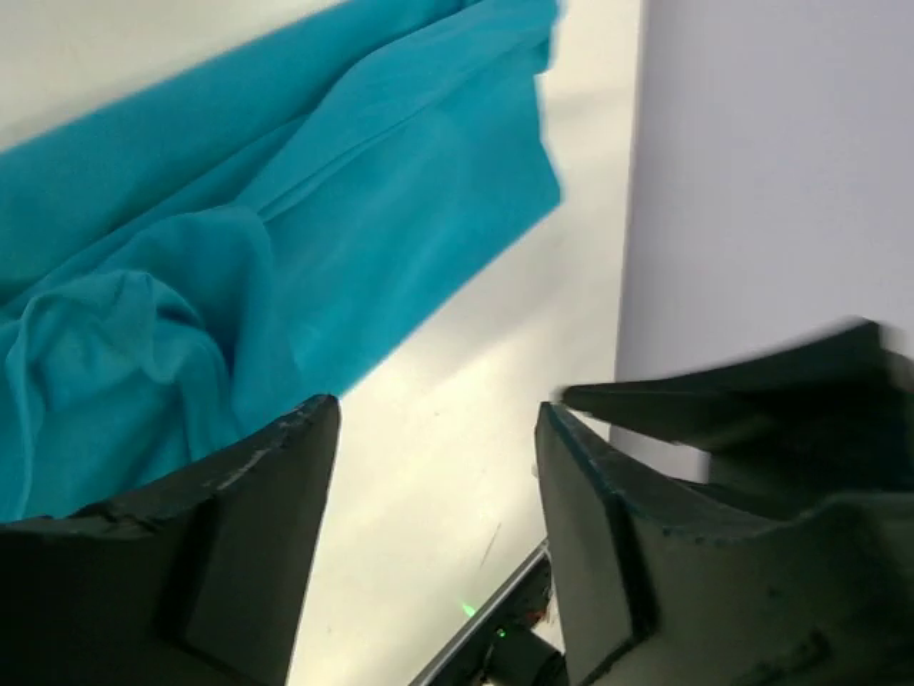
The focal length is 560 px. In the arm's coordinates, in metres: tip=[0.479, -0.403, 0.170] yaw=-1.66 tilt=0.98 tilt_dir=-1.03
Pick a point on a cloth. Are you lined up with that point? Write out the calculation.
Cloth: at (223, 243)
Where the gripper would land if it went straight down: (244, 333)
Offset right in the picture ≈ 0.003 m
Offset up in the picture ≈ 0.031 m
Picture right, in the arm's axes = (cos(yaw), sin(yaw)) = (cos(-1.66), sin(-1.66)) = (-0.089, -0.996)
Picture up, in the arm's axes = (-sin(yaw), cos(yaw)) = (0.996, -0.089)
Move = offset right · picture right + offset up · picture up = 0.003 · (-0.089, -0.996) + 0.031 · (0.996, -0.089) = (0.031, -0.006) m
Target = tip + move = (0.479, -0.403) + (0.031, -0.006) = (0.510, -0.409) m
Distance to move = √(0.031² + (-0.006)²) = 0.032 m
Lined up (within 0.02 m)? 0.032 ≥ 0.02, so no
